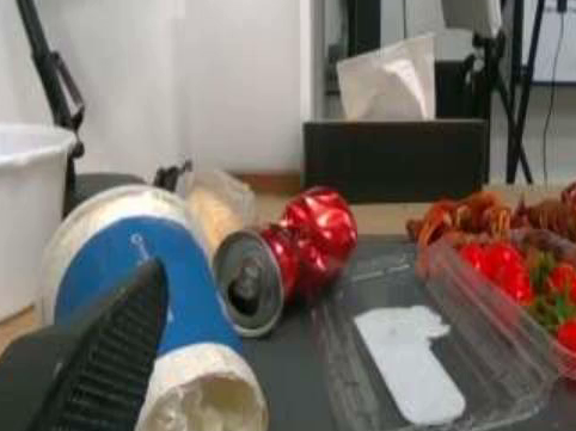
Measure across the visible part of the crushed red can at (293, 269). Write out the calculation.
Actual size: about 5.6 cm
Edges: (267, 225), (309, 296)
Apparent size = sqrt((309 - 267)^2 + (296 - 225)^2) = 82 px
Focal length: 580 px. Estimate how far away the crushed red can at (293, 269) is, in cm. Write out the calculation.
Depth = focal length * actual size / apparent size = 580 * 5.6 / 82 = 39.6 cm
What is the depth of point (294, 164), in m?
0.792
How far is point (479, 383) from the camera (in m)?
0.314
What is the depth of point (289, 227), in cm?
41.4
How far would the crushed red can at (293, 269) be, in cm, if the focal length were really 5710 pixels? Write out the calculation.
Depth = focal length * actual size / apparent size = 5710 * 5.6 / 82 = 390.0 cm
